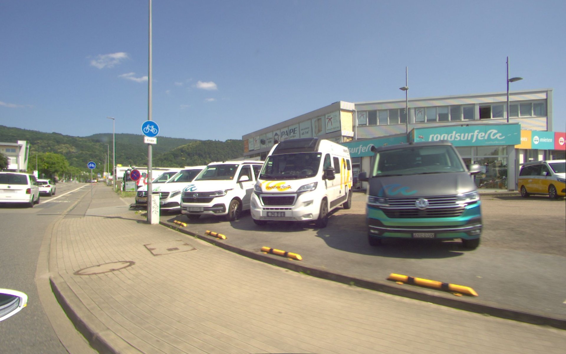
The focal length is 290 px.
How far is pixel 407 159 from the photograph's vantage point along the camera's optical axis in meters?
9.10

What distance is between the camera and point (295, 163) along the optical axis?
36.1 feet

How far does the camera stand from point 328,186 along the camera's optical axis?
8.21m

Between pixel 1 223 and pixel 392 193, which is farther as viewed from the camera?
pixel 1 223

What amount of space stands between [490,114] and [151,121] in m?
42.6

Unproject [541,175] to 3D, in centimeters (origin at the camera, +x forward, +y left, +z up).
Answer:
(1512, -1349, 32)

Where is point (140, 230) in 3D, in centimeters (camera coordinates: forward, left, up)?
(878, 434, -139)

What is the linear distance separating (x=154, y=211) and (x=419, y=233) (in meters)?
8.51

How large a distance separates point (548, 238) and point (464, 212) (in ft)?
7.53

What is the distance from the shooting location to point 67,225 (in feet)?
32.8

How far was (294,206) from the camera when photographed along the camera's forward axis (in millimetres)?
7150

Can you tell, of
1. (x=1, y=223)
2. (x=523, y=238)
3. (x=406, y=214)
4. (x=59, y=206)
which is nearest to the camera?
(x=406, y=214)

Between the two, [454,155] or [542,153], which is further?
[542,153]

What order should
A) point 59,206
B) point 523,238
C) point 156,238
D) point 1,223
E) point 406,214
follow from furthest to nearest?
point 59,206, point 1,223, point 156,238, point 523,238, point 406,214

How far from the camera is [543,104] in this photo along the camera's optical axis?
33480mm

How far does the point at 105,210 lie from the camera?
14.4 meters

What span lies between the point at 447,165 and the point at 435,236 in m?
2.49

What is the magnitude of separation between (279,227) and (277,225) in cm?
27

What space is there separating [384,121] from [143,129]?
33499mm

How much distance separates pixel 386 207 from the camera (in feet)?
16.4

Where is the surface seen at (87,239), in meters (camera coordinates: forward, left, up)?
(7.64, 5.18, -1.44)

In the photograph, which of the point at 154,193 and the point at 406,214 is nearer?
the point at 406,214

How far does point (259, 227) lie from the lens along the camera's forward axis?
8.16 m
